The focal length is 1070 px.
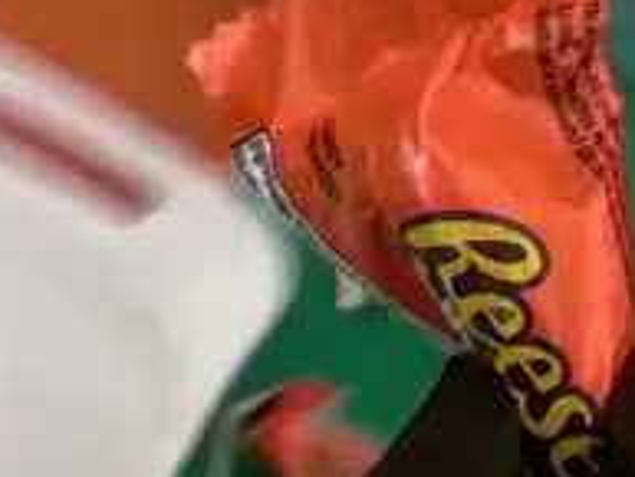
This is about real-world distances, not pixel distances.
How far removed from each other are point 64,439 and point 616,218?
0.243m

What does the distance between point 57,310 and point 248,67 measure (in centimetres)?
23.1

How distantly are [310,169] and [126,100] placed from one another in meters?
0.282

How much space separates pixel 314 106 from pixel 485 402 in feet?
0.109

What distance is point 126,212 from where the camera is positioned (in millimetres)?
295

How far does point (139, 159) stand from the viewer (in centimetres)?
27.9

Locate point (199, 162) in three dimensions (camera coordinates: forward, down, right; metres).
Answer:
(0.373, -0.026, -0.040)

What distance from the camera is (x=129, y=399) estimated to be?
0.324 m

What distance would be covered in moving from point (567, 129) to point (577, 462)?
3.1cm

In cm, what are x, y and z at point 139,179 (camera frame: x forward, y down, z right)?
(28.5, -1.6, -4.6)

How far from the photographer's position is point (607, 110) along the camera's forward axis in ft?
0.333

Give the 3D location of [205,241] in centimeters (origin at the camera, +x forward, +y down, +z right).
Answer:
(29.0, 0.1, -2.9)

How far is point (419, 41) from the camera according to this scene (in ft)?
0.340

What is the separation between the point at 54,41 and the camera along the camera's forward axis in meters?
0.376

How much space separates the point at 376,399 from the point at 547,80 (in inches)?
10.54

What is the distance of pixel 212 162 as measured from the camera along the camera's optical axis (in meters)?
0.375

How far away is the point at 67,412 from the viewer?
12.46 inches

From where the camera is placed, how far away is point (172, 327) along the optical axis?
1.054ft
